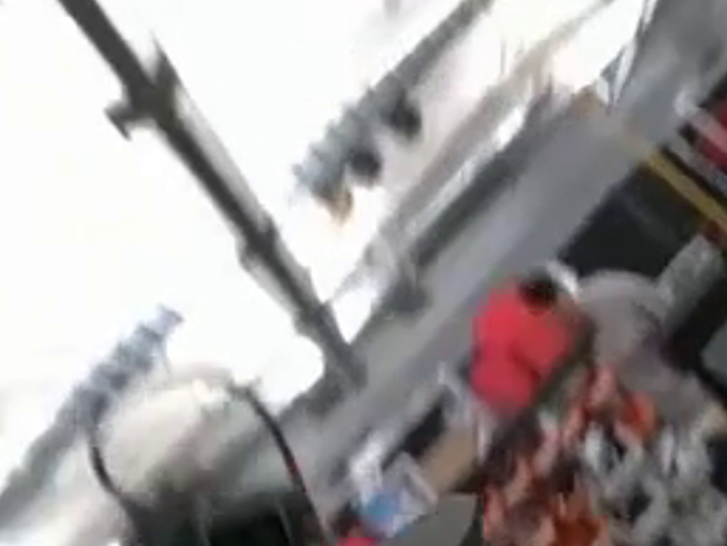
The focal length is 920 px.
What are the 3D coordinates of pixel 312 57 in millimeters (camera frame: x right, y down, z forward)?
(-195, -919, 4190)

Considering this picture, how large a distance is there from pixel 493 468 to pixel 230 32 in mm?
2166

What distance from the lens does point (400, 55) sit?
4537 mm

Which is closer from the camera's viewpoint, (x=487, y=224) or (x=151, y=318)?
(x=151, y=318)

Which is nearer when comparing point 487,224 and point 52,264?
point 52,264

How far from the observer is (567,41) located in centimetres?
525.9

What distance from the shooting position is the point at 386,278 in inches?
205.16

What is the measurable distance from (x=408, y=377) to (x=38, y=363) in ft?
6.134

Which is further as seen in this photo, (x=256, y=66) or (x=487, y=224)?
(x=487, y=224)

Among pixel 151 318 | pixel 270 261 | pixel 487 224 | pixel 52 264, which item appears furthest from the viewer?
pixel 487 224

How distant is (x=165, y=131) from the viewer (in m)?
2.415

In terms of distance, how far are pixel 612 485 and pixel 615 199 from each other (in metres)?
3.171

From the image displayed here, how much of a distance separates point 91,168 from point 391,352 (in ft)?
6.630

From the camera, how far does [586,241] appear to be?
507.4cm

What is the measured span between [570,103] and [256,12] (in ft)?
7.105

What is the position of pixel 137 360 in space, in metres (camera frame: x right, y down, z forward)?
(-1.024, 0.421, 4.482)

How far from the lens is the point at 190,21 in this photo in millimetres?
3541

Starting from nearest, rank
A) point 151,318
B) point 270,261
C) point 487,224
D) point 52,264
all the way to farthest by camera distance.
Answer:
point 270,261 < point 52,264 < point 151,318 < point 487,224

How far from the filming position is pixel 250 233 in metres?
3.233

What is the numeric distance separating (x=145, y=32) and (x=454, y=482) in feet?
4.096

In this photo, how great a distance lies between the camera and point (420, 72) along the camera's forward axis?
4.718 meters

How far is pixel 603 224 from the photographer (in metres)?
5.067

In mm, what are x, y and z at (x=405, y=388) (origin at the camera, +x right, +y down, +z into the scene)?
(246, 648, 5094)
